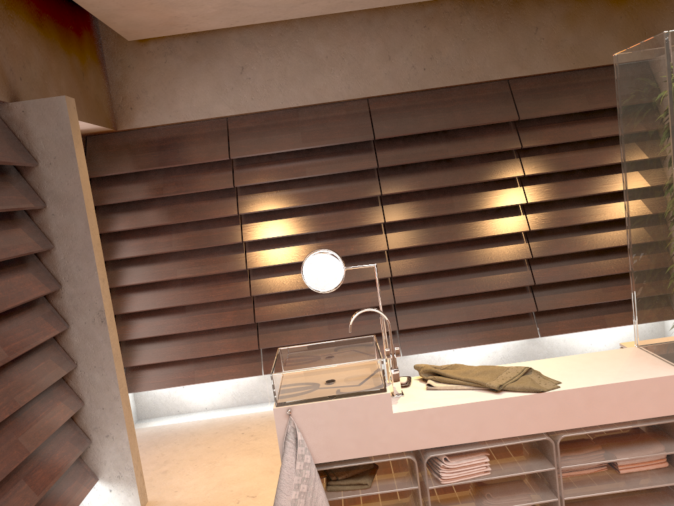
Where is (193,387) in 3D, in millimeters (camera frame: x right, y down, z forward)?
(-1050, 982, 4281)

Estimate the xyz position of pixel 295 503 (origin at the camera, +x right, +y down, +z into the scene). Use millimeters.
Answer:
(-144, 877, 2050)

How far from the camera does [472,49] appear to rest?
3.94m

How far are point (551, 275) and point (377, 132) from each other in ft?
5.15

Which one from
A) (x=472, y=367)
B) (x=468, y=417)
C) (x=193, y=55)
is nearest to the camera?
(x=468, y=417)

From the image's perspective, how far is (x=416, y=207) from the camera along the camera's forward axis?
402 centimetres

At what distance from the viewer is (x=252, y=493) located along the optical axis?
289 cm

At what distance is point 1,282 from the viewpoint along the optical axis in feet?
7.61

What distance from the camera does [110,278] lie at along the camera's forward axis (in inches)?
158

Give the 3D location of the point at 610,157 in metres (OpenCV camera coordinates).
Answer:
(1.87, -0.65, 3.98)

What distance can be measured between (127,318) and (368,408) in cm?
256

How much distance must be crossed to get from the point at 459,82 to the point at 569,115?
0.80 meters

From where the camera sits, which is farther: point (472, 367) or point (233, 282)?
point (233, 282)

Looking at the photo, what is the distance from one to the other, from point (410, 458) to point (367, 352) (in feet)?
1.55

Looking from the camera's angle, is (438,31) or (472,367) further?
(438,31)

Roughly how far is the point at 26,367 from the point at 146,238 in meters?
1.70

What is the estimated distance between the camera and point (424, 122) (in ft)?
12.9

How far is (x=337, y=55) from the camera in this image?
3.93 meters

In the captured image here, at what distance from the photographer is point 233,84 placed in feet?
12.9

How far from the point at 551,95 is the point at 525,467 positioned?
2708 millimetres

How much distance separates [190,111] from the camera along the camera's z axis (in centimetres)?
395

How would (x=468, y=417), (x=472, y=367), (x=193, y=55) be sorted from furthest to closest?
(x=193, y=55), (x=472, y=367), (x=468, y=417)

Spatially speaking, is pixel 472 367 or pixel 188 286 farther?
pixel 188 286
